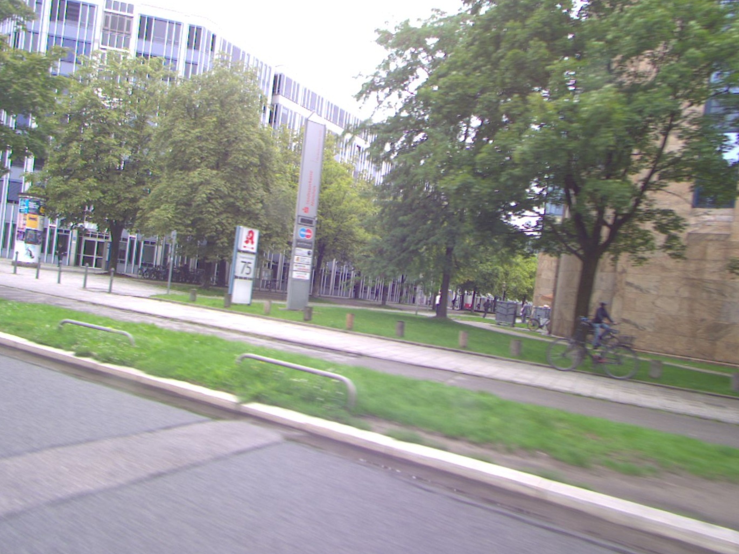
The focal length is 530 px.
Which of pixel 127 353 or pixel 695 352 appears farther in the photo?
pixel 695 352

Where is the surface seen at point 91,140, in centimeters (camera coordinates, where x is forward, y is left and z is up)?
(3098, 1624, 765)

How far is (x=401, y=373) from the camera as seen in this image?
9.41 m

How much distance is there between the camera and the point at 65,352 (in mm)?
7721

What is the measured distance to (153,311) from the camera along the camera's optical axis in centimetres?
1417

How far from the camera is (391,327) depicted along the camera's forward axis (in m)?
17.5

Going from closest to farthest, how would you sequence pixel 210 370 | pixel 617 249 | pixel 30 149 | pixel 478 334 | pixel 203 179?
pixel 210 370 < pixel 30 149 < pixel 617 249 < pixel 478 334 < pixel 203 179

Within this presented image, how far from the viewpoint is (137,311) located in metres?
13.8

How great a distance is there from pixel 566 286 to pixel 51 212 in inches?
1236

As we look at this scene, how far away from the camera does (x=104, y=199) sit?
32.3m

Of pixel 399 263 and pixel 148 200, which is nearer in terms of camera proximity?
pixel 399 263

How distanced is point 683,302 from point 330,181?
896 inches

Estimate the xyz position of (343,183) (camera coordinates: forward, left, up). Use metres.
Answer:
(36.84, 1.82, 6.17)

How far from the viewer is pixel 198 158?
29151mm

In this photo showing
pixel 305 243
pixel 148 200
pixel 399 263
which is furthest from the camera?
pixel 148 200

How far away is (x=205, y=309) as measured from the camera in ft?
54.3

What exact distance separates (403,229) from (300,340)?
39.9 feet

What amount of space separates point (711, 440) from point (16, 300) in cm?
1501

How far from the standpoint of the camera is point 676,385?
1114 centimetres

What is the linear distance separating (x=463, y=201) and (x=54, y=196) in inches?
1083

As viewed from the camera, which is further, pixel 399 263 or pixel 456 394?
pixel 399 263

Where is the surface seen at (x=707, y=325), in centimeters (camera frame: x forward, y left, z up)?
(2145, -1352, -189)

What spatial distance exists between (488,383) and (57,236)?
47.4m
